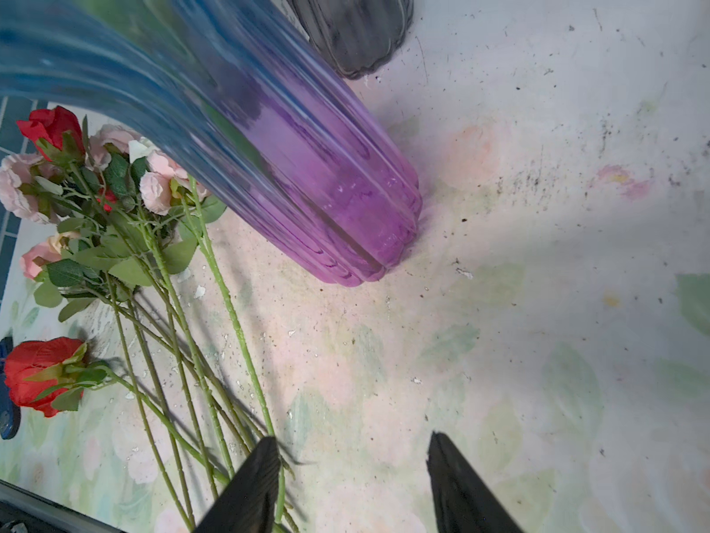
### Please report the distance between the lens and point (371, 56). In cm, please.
around 27.2 cm

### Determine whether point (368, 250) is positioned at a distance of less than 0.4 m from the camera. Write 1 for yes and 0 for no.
1

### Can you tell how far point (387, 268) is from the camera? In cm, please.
around 23.6 cm

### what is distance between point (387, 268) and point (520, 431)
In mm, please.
around 131 mm

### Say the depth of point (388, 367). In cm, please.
around 22.1 cm

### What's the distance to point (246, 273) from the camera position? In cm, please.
around 29.7 cm

